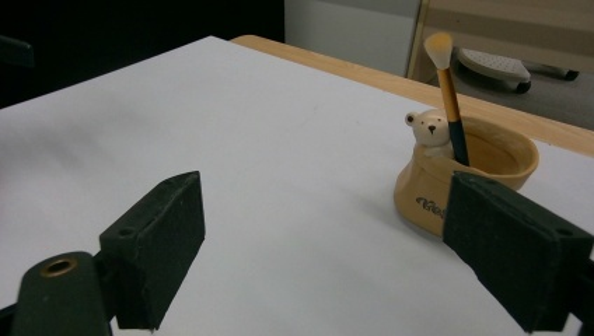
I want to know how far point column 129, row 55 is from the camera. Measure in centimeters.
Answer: Approximately 106.8 cm.
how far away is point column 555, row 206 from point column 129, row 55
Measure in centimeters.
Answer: 122.4 cm
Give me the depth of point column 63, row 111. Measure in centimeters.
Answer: Roughly 42.1 cm from the viewpoint.
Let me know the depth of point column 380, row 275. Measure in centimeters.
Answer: I'd estimate 22.2 cm.
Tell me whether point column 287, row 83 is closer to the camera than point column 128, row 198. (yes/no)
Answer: No
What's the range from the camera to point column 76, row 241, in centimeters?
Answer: 25.5 cm or so.
